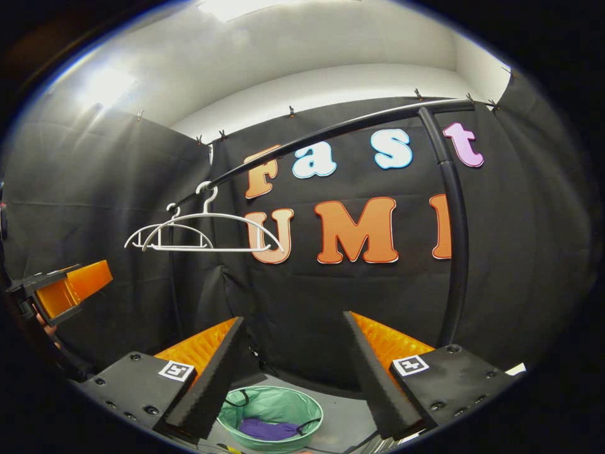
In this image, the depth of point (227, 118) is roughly 2.10 meters.
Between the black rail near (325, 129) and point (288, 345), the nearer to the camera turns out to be the black rail near (325, 129).
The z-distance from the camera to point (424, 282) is 0.75 meters.
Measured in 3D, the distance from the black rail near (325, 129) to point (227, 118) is 2.49 meters.
